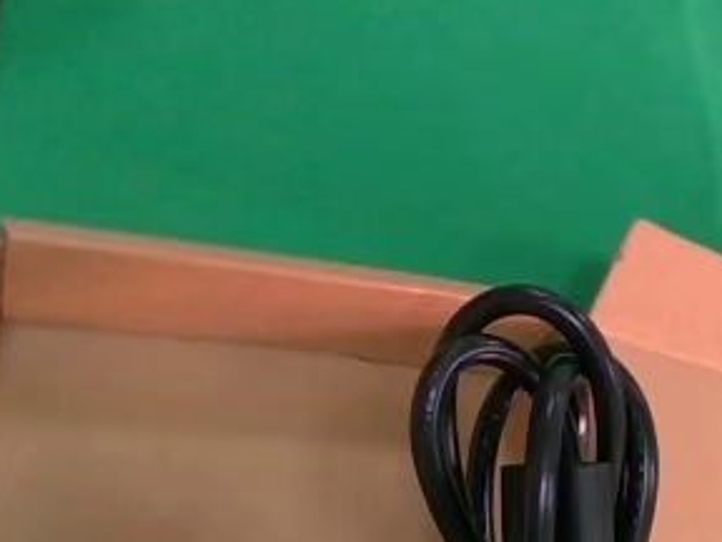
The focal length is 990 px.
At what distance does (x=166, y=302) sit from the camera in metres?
0.31

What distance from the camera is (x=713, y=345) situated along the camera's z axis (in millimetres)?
357

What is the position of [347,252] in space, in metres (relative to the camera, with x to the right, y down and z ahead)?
(-0.004, -0.007, 0.366)

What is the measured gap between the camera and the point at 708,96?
467 mm

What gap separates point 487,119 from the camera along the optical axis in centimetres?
41.6

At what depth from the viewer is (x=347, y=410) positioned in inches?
13.27

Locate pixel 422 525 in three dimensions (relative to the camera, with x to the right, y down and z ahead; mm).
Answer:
(21, 86, 327)

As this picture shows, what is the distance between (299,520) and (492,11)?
0.815ft

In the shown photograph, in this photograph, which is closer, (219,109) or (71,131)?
(71,131)

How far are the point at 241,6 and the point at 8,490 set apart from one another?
205mm

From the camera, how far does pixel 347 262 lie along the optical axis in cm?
36.4

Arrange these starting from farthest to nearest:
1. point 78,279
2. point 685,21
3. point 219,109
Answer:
1. point 685,21
2. point 219,109
3. point 78,279

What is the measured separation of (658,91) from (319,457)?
0.25m

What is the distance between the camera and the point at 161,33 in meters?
0.38

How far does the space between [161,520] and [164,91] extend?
156 mm

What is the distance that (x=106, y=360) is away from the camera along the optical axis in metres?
0.32

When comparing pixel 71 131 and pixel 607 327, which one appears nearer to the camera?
pixel 607 327

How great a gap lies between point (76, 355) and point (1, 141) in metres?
0.08

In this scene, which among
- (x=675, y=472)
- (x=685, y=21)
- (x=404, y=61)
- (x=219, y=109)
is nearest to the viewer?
(x=675, y=472)

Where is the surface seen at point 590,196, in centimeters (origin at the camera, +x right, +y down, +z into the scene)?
(9.9, -3.2, 41.6)

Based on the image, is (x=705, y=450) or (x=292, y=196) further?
(x=292, y=196)

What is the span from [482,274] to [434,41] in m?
0.11

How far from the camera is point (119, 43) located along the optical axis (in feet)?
1.23
